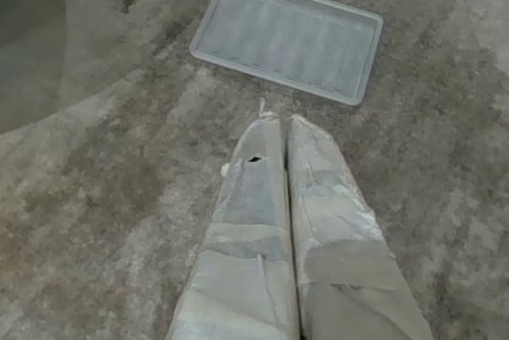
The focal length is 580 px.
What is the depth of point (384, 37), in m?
0.92
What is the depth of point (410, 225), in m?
0.77
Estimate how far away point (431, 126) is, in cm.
84.0
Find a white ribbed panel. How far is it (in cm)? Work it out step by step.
Pixel: (286, 37)
Edges: (206, 12), (373, 63)
Size in the image = sqrt((373 - 206)^2 + (63 - 12)^2) = 175 px
Physical size: about 27.5 cm
Depth = focal length * physical size / size in the image = 580 * 27.5 / 175 = 91.1 cm
